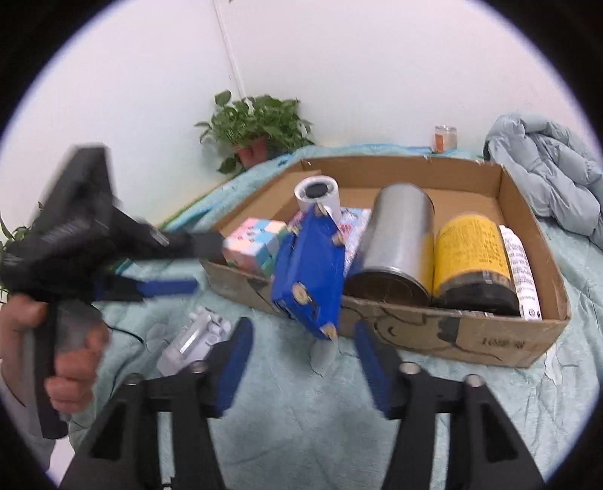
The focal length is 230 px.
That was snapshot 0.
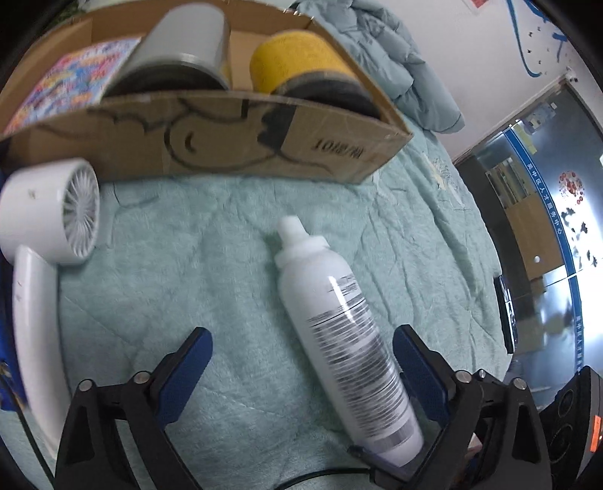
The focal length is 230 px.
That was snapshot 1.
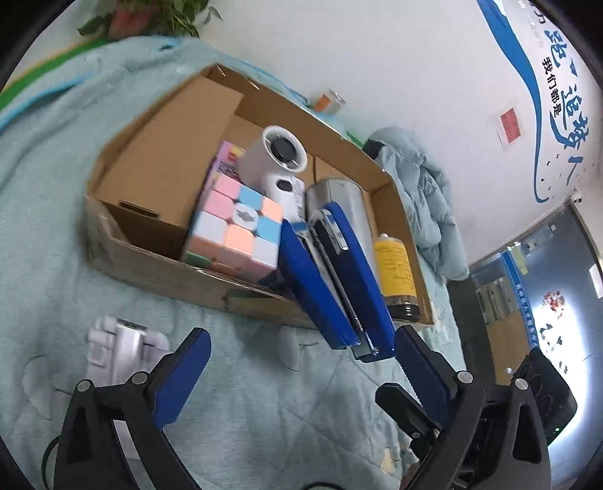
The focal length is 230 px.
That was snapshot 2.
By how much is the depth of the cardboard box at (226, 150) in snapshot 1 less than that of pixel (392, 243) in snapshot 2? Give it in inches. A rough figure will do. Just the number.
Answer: 7
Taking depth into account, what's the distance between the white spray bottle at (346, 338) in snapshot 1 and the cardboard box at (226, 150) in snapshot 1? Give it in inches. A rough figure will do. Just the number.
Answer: 5
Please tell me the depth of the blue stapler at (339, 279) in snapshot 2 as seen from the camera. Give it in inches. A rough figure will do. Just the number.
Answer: 7
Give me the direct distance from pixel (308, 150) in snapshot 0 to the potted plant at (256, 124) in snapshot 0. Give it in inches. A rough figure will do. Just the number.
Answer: 8
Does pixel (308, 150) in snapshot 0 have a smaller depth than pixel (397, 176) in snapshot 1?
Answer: No
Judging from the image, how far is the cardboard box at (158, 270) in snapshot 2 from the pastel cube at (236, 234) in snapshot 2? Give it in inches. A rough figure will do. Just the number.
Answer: 2
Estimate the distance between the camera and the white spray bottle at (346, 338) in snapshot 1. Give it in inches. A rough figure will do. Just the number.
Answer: 4
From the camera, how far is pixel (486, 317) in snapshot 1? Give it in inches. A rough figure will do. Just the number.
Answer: 10
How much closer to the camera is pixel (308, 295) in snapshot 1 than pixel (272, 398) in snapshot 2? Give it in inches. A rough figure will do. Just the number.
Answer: 3
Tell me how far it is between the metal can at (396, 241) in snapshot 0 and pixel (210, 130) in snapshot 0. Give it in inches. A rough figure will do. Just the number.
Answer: 36
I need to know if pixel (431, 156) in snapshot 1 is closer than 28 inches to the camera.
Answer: Yes
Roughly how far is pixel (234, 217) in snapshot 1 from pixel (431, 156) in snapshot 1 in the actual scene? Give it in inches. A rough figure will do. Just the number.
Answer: 17
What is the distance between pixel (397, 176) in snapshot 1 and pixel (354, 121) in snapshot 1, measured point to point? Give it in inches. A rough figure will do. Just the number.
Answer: 6
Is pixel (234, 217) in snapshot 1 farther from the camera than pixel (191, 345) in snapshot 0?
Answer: No
